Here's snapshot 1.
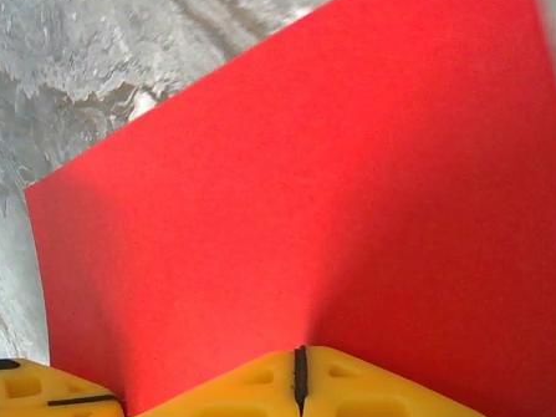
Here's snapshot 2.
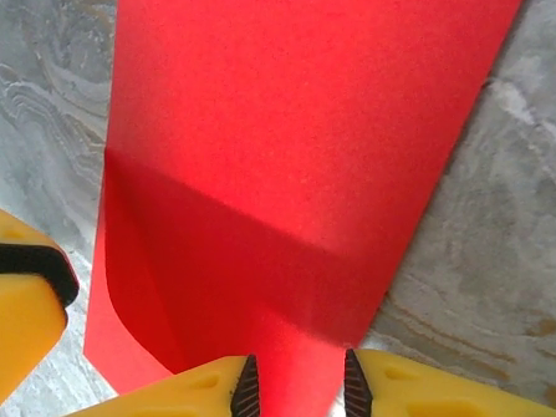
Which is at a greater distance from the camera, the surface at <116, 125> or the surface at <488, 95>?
The surface at <116, 125>.

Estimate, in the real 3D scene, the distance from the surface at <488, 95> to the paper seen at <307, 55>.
~35 millimetres.

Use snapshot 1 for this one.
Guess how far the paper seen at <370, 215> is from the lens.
~79 millimetres.

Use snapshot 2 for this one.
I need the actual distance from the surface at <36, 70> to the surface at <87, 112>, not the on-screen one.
~31 millimetres.

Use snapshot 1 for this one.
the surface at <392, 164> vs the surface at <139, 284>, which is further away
The surface at <139, 284>.

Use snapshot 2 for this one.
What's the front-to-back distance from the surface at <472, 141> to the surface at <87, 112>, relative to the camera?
~69 millimetres.

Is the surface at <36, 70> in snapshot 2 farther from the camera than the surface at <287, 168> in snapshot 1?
Yes.

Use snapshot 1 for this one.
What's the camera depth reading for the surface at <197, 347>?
~124 millimetres.

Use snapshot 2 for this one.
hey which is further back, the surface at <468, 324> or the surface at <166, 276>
The surface at <166, 276>.

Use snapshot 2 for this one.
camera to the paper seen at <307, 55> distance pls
~94 millimetres.

